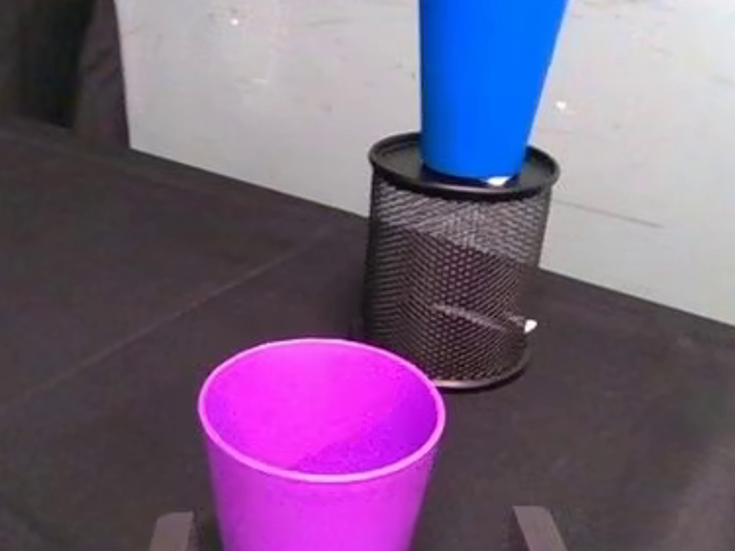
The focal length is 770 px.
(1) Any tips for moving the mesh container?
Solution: Lift the cup off the top first so it doesn't topple.
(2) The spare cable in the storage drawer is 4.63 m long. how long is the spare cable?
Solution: The spare cable is 4.63 m long.
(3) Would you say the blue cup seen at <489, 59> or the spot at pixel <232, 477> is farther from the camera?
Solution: The blue cup seen at <489, 59> is further.
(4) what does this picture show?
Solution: It shows a purple cup on a dark surface in front of a black mesh container with a blue cup on top of it.
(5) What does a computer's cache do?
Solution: It keeps frequently used data close at hand so it can be accessed faster.
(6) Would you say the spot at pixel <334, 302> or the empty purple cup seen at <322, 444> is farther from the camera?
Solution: The more distant is the spot at pixel <334, 302>.
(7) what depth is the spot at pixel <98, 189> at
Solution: Close to 569 mm.
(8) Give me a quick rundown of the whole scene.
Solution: A bright purple cup stands open in the foreground, with the tips of the gripper visible on either side at the bottom edge. Behind it, a blue cup rests on top of a black mesh container. The surface is dark and there's a pale grey wall or panel at the back.
